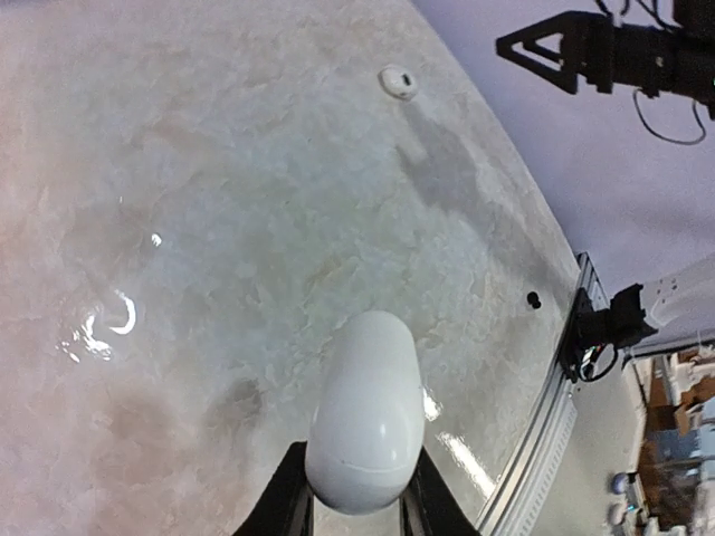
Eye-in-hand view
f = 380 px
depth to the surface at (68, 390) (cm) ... 18.6
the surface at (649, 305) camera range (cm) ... 44.7
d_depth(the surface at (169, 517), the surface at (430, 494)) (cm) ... 12.8
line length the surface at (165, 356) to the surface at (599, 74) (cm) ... 38.6
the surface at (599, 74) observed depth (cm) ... 23.3
